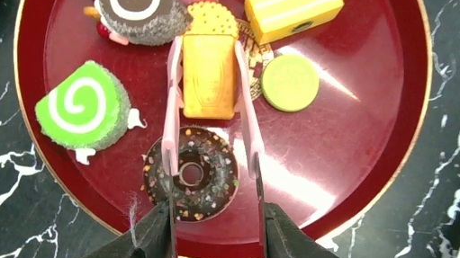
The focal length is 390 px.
Question: If you covered the half of the photo that does show the green swirl roll, which half would stay visible, left or right?
Answer: right

Question: Dragging the green swirl roll to the right in the image: toward the centre or away from the centre?
Answer: toward the centre

